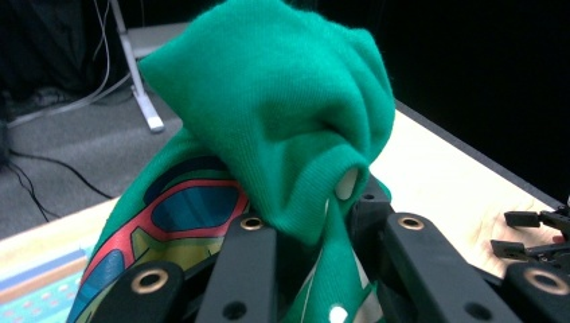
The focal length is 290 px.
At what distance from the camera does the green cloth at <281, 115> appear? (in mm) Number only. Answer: 74
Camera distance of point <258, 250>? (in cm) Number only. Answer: 6.4
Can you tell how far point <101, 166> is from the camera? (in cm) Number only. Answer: 128.7
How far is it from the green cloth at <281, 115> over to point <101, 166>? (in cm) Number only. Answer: 146.1
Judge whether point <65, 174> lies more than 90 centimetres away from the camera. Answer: yes
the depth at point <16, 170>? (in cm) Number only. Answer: 123.5
